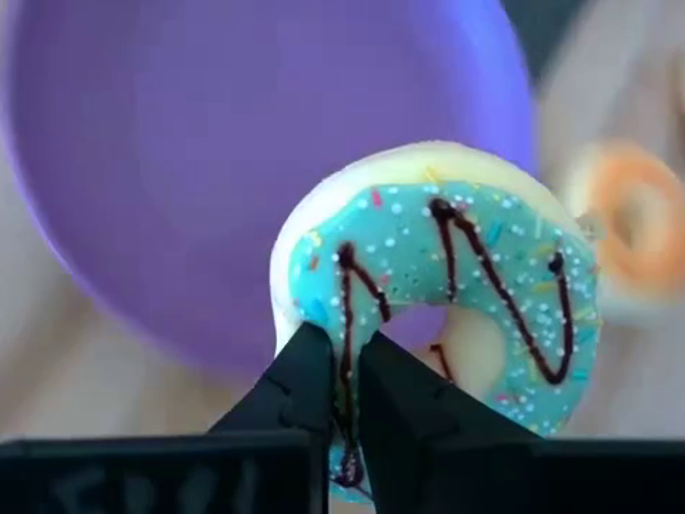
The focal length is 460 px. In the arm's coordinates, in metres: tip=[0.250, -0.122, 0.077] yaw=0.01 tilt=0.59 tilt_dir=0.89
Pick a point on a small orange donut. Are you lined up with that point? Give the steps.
Small orange donut: pixel (624, 192)
Spot straight below the gripper: (265, 330)
Gap right in the picture ≈ 0.182 m
Gap up in the picture ≈ 0.063 m
Picture right, in the arm's axes = (cos(yaw), sin(yaw)) = (cos(0.01), sin(0.01)) = (1.000, 0.010)
Picture up, in the arm's axes = (-sin(yaw), cos(yaw)) = (-0.010, 1.000)
Move = gap right · picture right + gap up · picture up = 0.182 · (1.000, 0.010) + 0.063 · (-0.010, 1.000) = (0.181, 0.065) m
Goal = tip + move = (0.250, -0.122) + (0.181, 0.065) = (0.431, -0.057) m
Distance to move = √(0.181² + 0.065²) = 0.192 m
Lined up (within 0.02 m)? 0.192 ≥ 0.02, so no
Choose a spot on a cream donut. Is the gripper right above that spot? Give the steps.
Cream donut: pixel (431, 227)
Spot straight below the gripper: (265, 330)
Gap right in the picture ≈ 0.008 m
Gap up in the picture ≈ 0.024 m
Picture right, in the arm's axes = (cos(yaw), sin(yaw)) = (cos(0.01), sin(0.01)) = (1.000, 0.010)
Picture up, in the arm's axes = (-sin(yaw), cos(yaw)) = (-0.010, 1.000)
Move = gap right · picture right + gap up · picture up = 0.008 · (1.000, 0.010) + 0.024 · (-0.010, 1.000) = (0.008, 0.024) m
Goal = tip + move = (0.250, -0.122) + (0.008, 0.024) = (0.258, -0.098) m
Distance to move = √(0.008² + 0.024²) = 0.025 m
Lined up (within 0.02 m)? 0.025 ≥ 0.02, so no
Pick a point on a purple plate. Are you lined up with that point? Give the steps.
Purple plate: pixel (190, 106)
Spot straight below the gripper: (265, 330)
Gap right in the picture ≈ -0.026 m
Gap up in the picture ≈ 0.084 m
Picture right, in the arm's axes = (cos(yaw), sin(yaw)) = (cos(0.01), sin(0.01)) = (1.000, 0.010)
Picture up, in the arm's axes = (-sin(yaw), cos(yaw)) = (-0.010, 1.000)
Move = gap right · picture right + gap up · picture up = -0.026 · (1.000, 0.010) + 0.084 · (-0.010, 1.000) = (-0.027, 0.084) m
Goal = tip + move = (0.250, -0.122) + (-0.027, 0.084) = (0.223, -0.038) m
Distance to move = √((-0.027)² + 0.084²) = 0.088 m
Lined up (within 0.02 m)? 0.088 ≥ 0.02, so no
